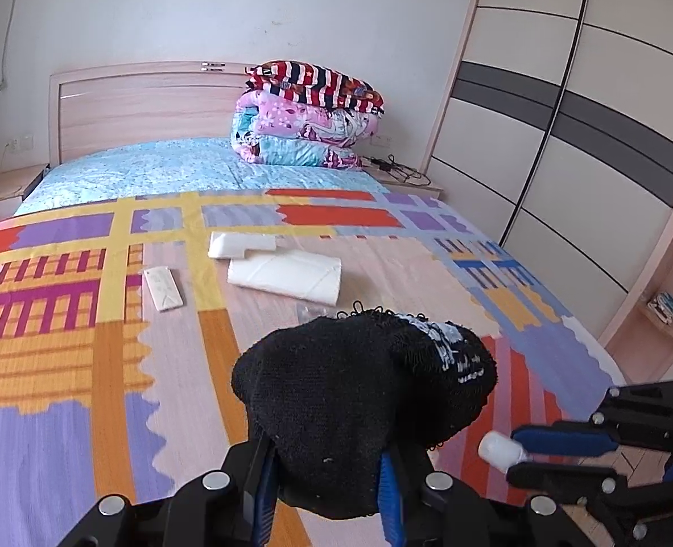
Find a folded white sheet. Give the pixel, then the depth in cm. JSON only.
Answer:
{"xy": [286, 275], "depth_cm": 30.1}

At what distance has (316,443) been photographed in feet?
0.270

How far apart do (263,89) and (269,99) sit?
0.057m

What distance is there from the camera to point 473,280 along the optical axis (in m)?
0.431

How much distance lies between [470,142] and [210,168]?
1.637 metres

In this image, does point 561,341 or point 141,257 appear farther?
point 561,341

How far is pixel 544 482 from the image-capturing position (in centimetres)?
11.1

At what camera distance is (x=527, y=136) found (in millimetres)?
1700

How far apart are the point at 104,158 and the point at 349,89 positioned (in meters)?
1.228

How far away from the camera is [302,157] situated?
158.7 cm

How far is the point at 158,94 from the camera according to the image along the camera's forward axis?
58.60 inches

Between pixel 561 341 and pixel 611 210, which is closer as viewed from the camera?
pixel 561 341

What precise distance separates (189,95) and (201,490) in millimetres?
1965

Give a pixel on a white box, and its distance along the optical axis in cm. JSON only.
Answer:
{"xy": [240, 245], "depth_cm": 29.3}

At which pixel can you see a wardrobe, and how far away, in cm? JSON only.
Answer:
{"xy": [573, 127], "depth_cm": 143.6}

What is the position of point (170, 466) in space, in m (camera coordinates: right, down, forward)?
(-0.095, 0.107, 0.160)

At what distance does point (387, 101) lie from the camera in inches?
80.75

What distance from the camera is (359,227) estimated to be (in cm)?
46.8

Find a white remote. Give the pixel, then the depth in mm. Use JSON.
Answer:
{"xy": [164, 290], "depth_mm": 275}

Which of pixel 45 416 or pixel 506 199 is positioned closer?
pixel 45 416

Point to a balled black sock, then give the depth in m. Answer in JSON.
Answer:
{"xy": [357, 401], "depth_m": 0.088}

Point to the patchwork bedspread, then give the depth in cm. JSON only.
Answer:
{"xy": [33, 372], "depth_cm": 17.3}

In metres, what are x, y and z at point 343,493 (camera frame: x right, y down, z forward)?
(0.002, 0.061, 0.084)
